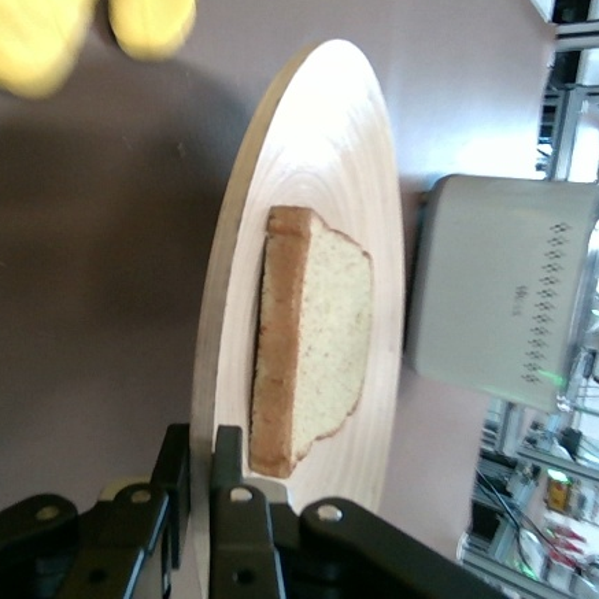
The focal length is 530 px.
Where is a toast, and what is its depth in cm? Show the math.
Location: (322, 339)
Opposite edges: (303, 459), (321, 219)
Size in the image = √((321 - 303)² + (459 - 219)²) = 241 px
Physical size ≈ 10.9 cm
Distance from the camera = focal length · physical size / size in the image = 530 · 10.9 / 241 = 24.0 cm
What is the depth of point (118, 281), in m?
0.268
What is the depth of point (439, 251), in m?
0.590
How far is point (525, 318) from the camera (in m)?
0.548
